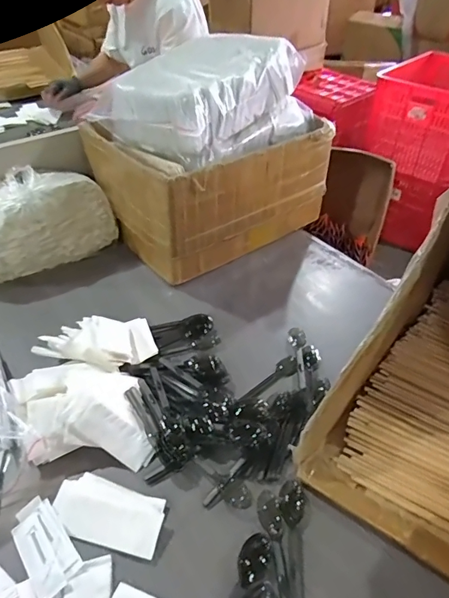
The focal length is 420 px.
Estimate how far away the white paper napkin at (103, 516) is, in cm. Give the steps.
Opposite edges: (55, 498), (160, 531)
True size ≈ 12.5 cm
Size in pixels = √((160 − 55)² + (531 − 498)²) = 110 px
Depth = focal length × true size ÷ size in pixels = 420 × 12.5 ÷ 110 = 47.7 cm
